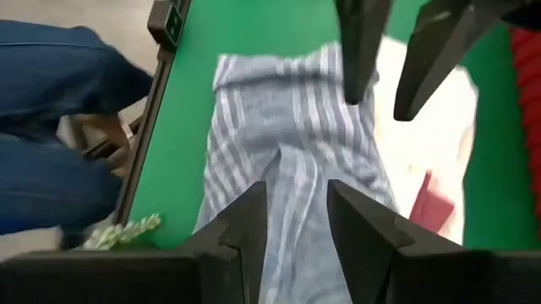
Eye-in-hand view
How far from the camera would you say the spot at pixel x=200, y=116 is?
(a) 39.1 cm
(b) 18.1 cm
a
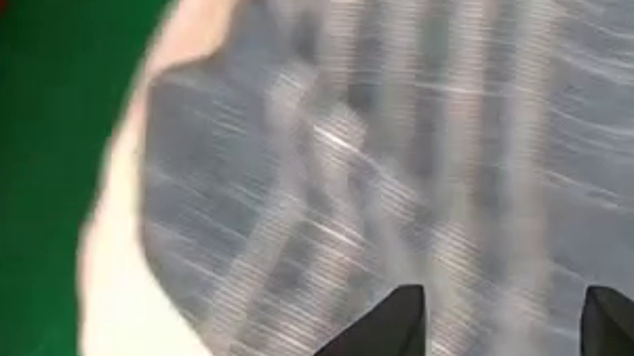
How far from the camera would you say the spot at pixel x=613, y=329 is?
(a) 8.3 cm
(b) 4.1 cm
a
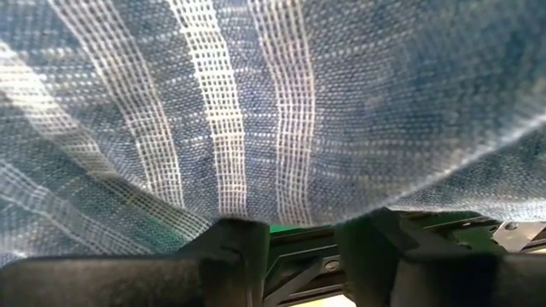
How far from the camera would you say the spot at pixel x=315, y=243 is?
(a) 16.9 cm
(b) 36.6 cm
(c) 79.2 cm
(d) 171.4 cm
a
